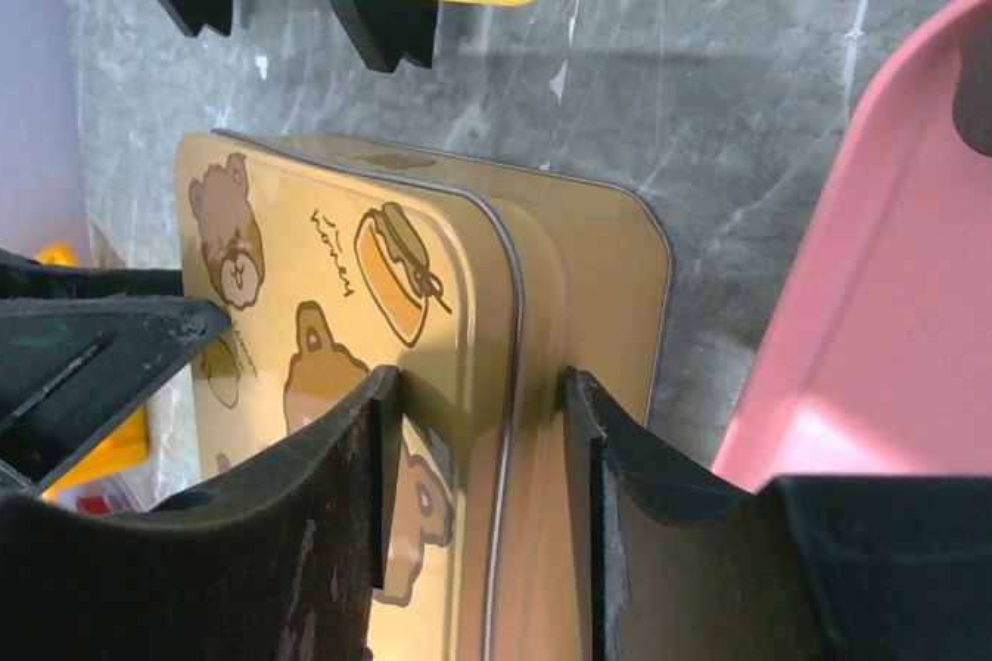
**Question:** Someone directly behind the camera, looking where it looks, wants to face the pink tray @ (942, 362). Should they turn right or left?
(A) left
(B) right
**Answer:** B

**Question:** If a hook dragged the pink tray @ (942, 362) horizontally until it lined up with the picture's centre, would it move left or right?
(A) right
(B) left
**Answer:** B

